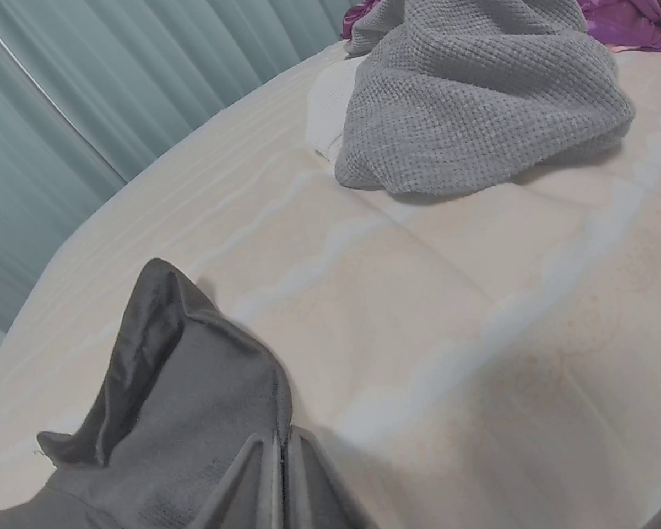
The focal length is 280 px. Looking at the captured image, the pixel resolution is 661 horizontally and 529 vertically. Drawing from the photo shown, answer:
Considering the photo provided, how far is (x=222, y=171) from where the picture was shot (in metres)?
0.32

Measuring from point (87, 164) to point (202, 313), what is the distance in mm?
1449

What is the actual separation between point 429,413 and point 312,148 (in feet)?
0.70

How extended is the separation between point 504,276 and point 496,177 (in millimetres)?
46

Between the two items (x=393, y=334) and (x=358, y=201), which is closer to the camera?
(x=393, y=334)

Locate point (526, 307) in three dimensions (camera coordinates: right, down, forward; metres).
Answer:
(0.064, 0.013, 0.085)

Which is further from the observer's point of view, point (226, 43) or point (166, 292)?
point (226, 43)

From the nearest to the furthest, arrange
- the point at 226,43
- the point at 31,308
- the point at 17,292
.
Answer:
1. the point at 31,308
2. the point at 226,43
3. the point at 17,292

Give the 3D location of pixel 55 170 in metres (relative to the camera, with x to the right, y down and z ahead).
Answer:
(-1.265, -0.483, 0.928)

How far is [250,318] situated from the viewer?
129 millimetres

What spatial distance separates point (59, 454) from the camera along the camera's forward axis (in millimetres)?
87

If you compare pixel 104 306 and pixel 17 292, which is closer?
pixel 104 306

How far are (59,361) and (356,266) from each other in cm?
29.9

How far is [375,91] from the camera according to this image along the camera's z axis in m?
0.14

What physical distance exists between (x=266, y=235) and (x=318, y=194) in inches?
1.62

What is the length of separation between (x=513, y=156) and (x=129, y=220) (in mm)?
508

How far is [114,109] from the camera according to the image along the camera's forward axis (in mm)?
924

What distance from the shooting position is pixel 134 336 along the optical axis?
0.368 ft

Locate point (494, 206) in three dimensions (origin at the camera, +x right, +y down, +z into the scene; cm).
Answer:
(7.1, -2.5, 11.6)

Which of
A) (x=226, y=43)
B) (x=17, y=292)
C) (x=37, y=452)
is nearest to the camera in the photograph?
(x=37, y=452)

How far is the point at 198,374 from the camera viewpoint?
10.9 centimetres

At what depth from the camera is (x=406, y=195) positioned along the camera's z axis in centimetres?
14.3

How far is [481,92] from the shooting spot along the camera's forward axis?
110mm
